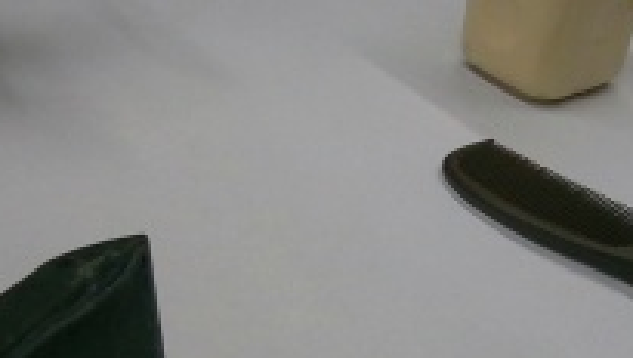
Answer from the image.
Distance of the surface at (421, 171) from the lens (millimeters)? About 316 millimeters.
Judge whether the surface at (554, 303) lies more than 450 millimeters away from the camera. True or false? false
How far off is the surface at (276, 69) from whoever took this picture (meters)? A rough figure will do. Estimated at 0.41 meters.
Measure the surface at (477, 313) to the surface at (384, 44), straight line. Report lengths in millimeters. It comes to 246 millimeters.
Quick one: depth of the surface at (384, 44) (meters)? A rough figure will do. Somewhere near 0.44 meters.
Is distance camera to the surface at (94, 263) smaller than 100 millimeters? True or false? true
